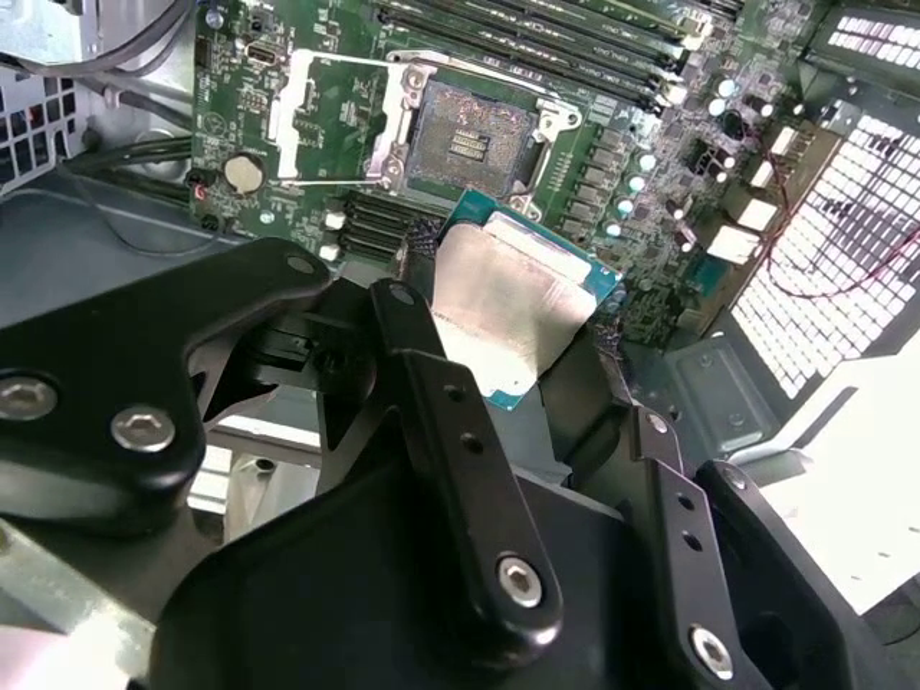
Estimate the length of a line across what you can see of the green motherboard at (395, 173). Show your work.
True size ≈ 29.4 cm
Edges: (191, 173), (736, 173)
Size in the image = 736 − 191 = 545 px
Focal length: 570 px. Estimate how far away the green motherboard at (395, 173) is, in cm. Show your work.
Depth = focal length × true size ÷ size in the image = 570 × 29.4 ÷ 545 = 30.7 cm
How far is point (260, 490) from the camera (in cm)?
43.3
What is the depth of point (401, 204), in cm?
32.0
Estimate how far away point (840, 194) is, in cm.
25.7
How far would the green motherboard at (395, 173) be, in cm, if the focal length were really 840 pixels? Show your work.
Depth = focal length × true size ÷ size in the image = 840 × 29.4 ÷ 545 = 45.3 cm
